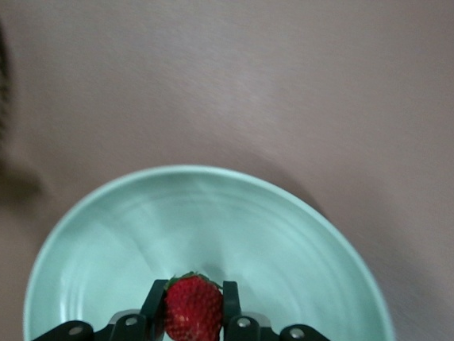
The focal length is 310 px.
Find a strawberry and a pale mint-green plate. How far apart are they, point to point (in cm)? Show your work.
Strawberry: pixel (193, 301), depth: about 13.6 cm
Pale mint-green plate: pixel (163, 222), depth: about 17.4 cm
Offset in the image plane: about 3.7 cm
Depth offset = 17.4 - 13.6 = 3.8 cm
Total distance = sqrt(offset in the image plane^2 + depth offset^2) = sqrt(3.7^2 + 3.8^2) = 5.3 cm
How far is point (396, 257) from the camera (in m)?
0.165
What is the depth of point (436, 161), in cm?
15.7
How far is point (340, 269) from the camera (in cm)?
15.6
